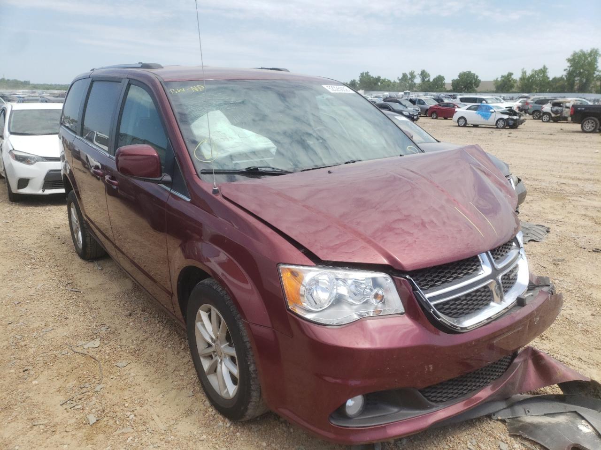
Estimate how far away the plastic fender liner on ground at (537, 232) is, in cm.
587.9
